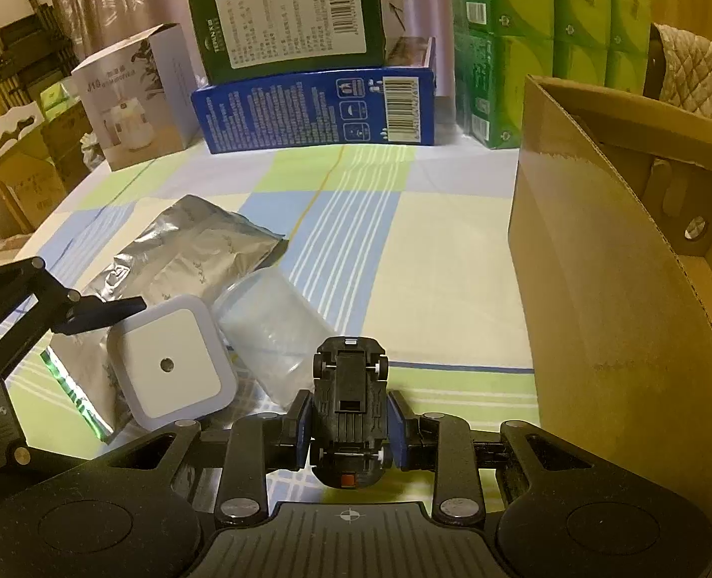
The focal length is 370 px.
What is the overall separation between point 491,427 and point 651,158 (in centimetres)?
21.0

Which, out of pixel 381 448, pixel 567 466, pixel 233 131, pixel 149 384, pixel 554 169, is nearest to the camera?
pixel 567 466

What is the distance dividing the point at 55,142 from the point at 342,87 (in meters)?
1.000

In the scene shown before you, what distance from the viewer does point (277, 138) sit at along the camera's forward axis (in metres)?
0.408

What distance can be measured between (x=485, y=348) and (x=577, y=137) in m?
0.129

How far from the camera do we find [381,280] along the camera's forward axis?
0.833 ft

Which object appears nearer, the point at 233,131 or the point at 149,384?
the point at 149,384

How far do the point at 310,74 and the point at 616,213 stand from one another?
1.129ft

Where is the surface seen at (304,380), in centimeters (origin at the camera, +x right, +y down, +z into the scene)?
(-2.6, 4.7, 18.9)

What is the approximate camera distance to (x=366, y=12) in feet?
0.944

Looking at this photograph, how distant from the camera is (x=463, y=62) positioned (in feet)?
1.148

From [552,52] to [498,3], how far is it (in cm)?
8.1

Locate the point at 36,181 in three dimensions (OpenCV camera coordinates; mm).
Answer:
(-984, -354, 817)

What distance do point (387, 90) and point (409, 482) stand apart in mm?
346

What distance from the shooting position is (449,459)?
0.236 feet

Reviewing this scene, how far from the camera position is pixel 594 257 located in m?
0.114

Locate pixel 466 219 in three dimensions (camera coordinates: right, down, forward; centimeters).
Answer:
(8.9, -5.7, 29.2)

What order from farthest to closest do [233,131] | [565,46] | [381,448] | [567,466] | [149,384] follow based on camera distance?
[233,131]
[565,46]
[149,384]
[381,448]
[567,466]

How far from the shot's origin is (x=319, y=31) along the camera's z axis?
1.015 ft

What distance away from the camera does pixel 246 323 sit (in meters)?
0.205

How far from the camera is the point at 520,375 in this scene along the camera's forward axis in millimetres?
193

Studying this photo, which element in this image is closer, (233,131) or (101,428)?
(101,428)

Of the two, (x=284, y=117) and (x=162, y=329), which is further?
(x=284, y=117)
